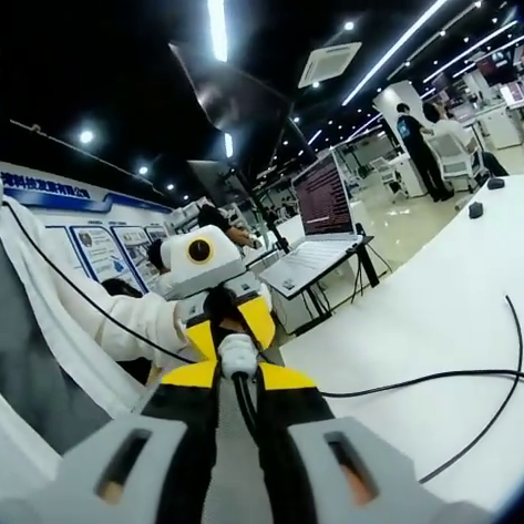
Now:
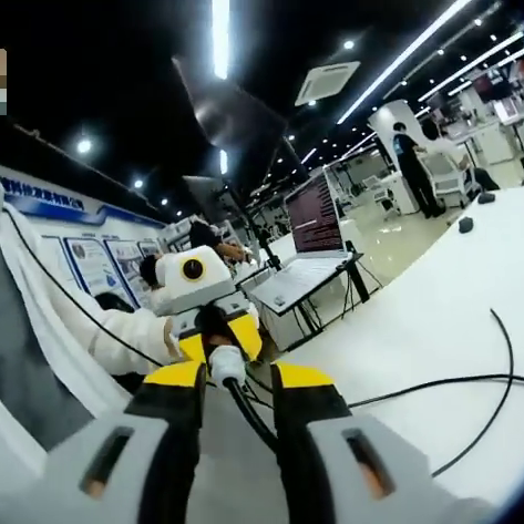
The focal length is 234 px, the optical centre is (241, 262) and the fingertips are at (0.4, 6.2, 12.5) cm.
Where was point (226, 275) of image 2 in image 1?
[235, 255]
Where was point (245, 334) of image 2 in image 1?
[256, 318]
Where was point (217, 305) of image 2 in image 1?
[227, 287]
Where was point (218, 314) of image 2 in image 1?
[228, 296]
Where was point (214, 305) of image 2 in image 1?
[223, 287]
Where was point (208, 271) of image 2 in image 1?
[216, 252]
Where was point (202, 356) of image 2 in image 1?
[211, 346]
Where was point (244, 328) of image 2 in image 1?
[255, 312]
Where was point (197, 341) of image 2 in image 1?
[206, 329]
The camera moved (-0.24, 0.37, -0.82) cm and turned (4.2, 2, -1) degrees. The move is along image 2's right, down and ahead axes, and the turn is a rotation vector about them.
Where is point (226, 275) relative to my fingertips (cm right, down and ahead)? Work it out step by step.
In image 1: (235, 255)
Lens distortion: small
Without the rotation = (235, 255) rotated by (-4.2, -2, 1) degrees = (227, 272)
Parallax in y = 272 − 275 = -3 px, too small to triangulate
Estimated depth ≈ 26.6 cm
Right of the camera = (x − centre x) × depth / focal length = (226 − 241) × 26.6 / 234 = -1.7 cm
Down from the camera = (y − centre y) × depth / focal length = (275 − 262) × 26.6 / 234 = 1.5 cm
Offset = (right, down, depth) − fingertips = (-1.7, 1.5, 26.6) − (0.4, 6.2, 12.5) = (-2.1, -4.7, 14.1) cm
Between the fingers? no
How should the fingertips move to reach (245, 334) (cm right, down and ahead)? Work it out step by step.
In image 1: (256, 318)
Lens distortion: small
Without the rotation = (256, 318) rotated by (-4.2, -2, 1) degrees = (247, 337)
Parallax in y = 337 − 334 = 3 px, too small to triangulate
Estimated depth ≈ 16.8 cm
Right of the camera = (x − centre x) × depth / focal length = (245 − 241) × 16.8 / 234 = 0.3 cm
Down from the camera = (y − centre y) × depth / focal length = (334 − 262) × 16.8 / 234 = 5.2 cm
Offset = (right, down, depth) − fingertips = (0.3, 5.2, 16.8) − (0.4, 6.2, 12.5) = (-0.1, -1.0, 4.3) cm
Between the fingers? no
